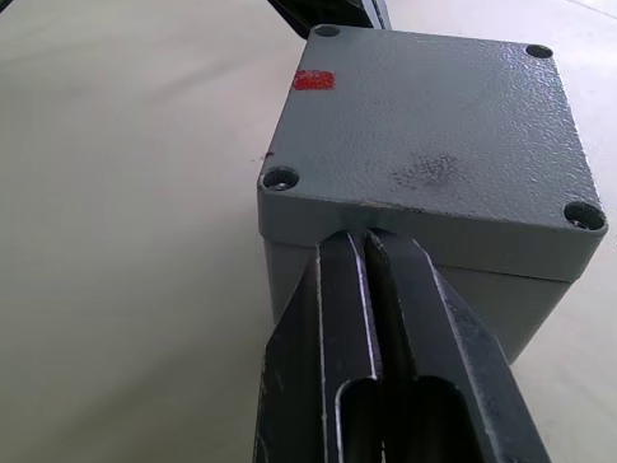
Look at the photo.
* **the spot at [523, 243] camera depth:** 9.6 centimeters
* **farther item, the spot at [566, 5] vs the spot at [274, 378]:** the spot at [566, 5]
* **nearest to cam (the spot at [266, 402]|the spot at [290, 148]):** the spot at [266, 402]
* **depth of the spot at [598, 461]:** 11.8 centimeters
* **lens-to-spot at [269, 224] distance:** 10.6 centimeters
